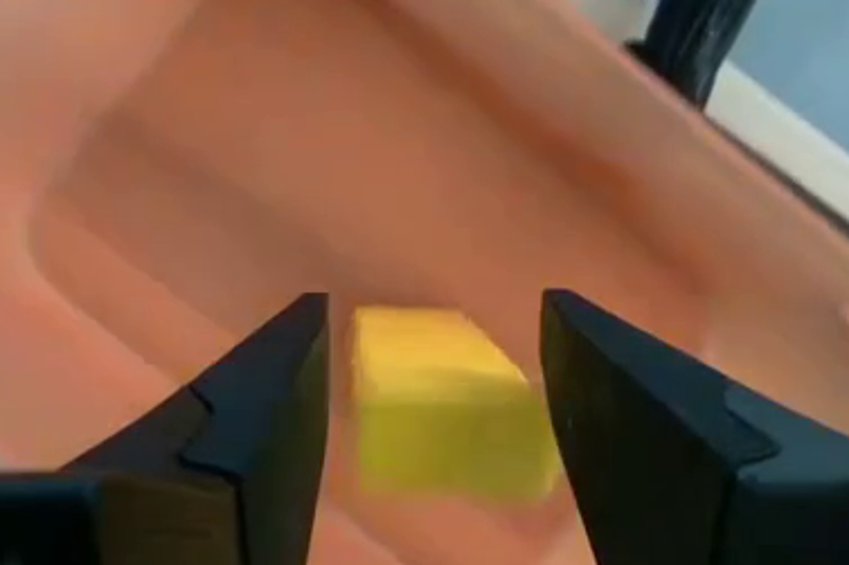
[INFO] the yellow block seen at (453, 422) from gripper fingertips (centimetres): 1.5
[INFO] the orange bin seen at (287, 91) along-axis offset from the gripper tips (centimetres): 10.2
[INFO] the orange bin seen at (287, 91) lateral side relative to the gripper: left
